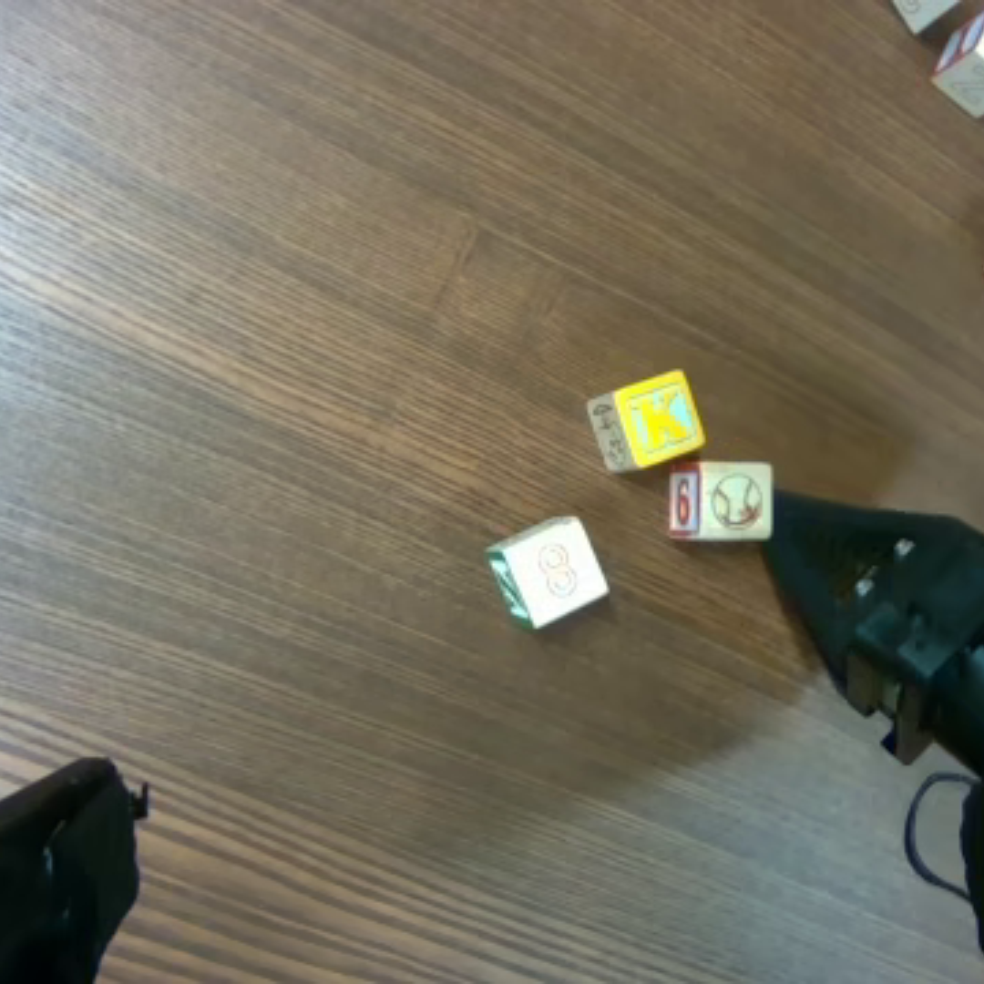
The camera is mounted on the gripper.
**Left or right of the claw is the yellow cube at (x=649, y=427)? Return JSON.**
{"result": "right"}

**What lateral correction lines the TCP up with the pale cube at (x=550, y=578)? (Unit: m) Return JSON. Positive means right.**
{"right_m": -0.005}

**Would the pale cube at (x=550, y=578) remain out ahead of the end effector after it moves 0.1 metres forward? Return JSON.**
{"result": true}

